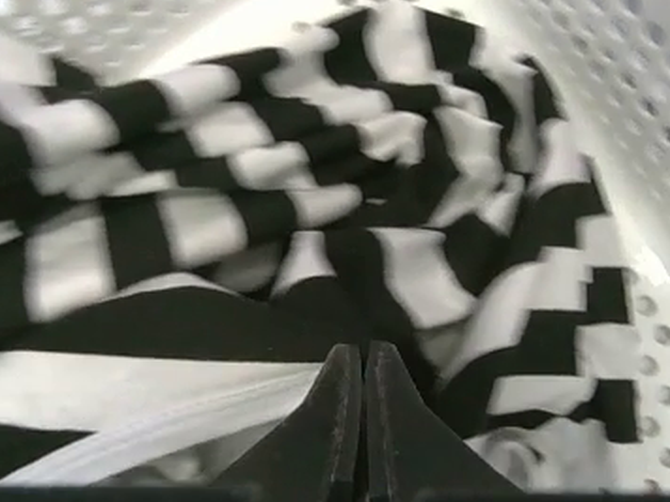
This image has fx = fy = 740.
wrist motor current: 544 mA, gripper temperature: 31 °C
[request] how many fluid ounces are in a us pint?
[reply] 16 us fluid ounces
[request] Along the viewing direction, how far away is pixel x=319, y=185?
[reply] 23.5 centimeters.
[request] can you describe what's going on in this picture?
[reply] a crumpled piece of black and white striped fabric is bunched up against a pale surface dotted with holes. the dark tips of a gripper poke in from the bottom of the view, close to the cloth.
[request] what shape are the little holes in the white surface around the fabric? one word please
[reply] round
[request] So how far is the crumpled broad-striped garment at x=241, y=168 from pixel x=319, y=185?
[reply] 2.7 centimeters.
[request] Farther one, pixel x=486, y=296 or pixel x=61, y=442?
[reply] Pixel x=486, y=296.
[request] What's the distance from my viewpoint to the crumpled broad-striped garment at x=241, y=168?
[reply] 22.1 centimeters.
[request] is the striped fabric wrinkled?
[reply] yes, it's quite crumpled
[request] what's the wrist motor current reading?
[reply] the wrist motor current is 544 mA.
